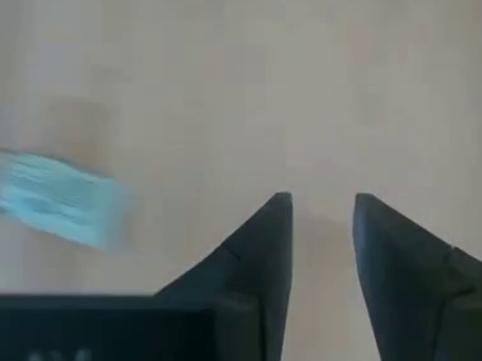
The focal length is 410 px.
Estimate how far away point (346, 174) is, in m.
0.206
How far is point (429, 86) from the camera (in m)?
0.212
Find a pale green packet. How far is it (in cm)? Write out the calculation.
Location: (60, 199)
Edge pixels: (45, 232), (68, 164)
Size in pixels = √((68 − 45)² + (232 − 164)²) = 72 px
Physical size ≈ 3.3 cm
Depth = focal length × physical size ÷ size in pixels = 410 × 3.3 ÷ 72 = 18.8 cm
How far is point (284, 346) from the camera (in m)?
0.198
